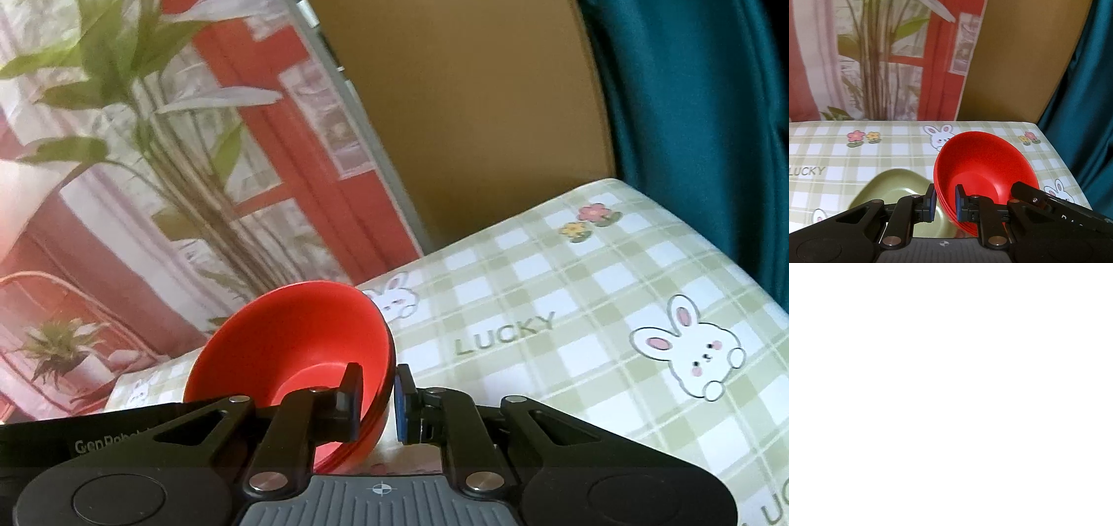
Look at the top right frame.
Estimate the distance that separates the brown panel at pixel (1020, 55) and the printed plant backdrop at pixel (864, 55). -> 15.9 inches
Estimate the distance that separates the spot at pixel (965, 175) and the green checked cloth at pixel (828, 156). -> 11.4 inches
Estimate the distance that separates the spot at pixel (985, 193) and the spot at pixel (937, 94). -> 12.2 inches
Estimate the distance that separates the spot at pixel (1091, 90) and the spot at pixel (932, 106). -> 18.6 inches
